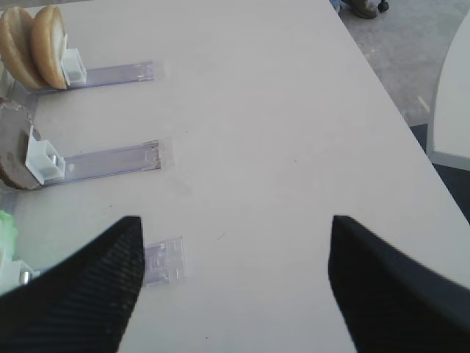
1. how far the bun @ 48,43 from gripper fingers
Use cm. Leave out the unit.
39.0
